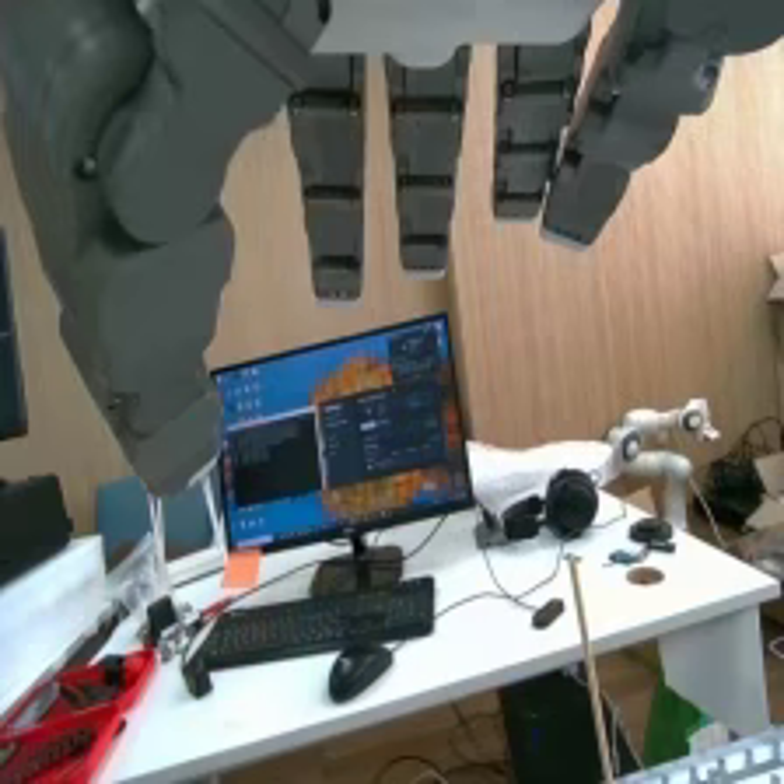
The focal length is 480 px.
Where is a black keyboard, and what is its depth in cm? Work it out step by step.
Pixel: (407, 610)
Edges: (205, 645), (433, 605)
Span in pixels = sqrt((433 - 205)^2 + (645 - 605)^2) = 231 px
Actual span: about 41.8 cm
Depth = focal length * actual span / span in pixels = 480 * 41.8 / 231 = 86.9 cm
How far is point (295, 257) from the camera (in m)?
2.652
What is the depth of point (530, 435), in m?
2.582
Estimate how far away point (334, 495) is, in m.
1.028
